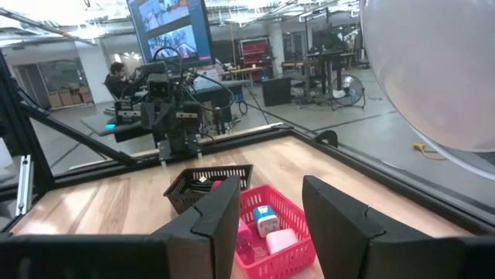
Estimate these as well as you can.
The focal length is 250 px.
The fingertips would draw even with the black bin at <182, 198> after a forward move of 11.4 in.
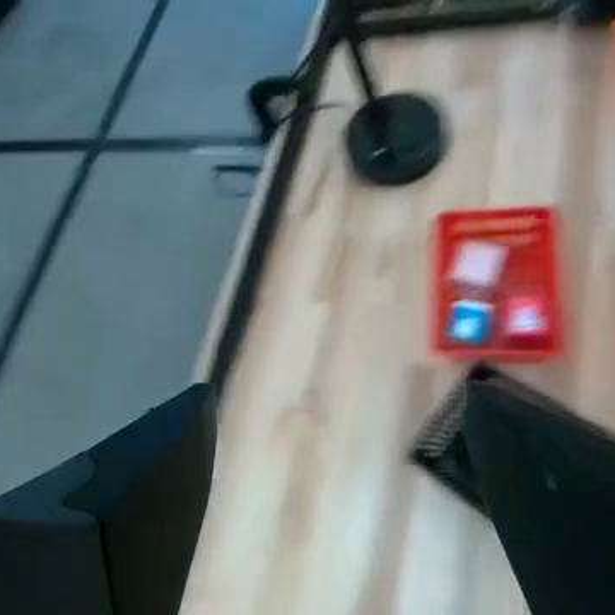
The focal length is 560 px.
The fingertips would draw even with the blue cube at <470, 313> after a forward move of 15.8 in.
